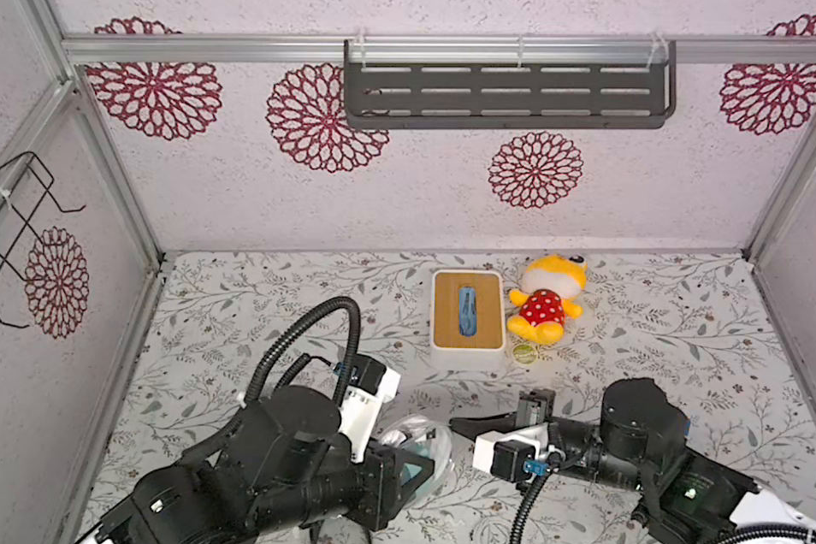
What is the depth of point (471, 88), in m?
0.951
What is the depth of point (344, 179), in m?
1.151
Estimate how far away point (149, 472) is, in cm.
47.4
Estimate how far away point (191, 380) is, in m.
1.053
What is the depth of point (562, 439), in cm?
61.7
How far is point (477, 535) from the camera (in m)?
0.878
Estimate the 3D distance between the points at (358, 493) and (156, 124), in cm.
79.4
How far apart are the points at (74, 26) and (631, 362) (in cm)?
101.1
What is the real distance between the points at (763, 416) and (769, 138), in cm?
47.6
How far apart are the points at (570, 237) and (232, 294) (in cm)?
66.6
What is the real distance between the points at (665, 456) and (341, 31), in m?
0.744
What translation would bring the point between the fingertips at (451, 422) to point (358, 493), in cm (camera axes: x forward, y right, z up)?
-12.0, -8.6, -4.3
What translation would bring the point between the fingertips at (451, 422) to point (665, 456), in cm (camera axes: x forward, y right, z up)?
-13.0, 17.9, -0.8
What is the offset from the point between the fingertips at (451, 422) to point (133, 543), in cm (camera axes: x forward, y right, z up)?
-24.4, -22.6, -4.2
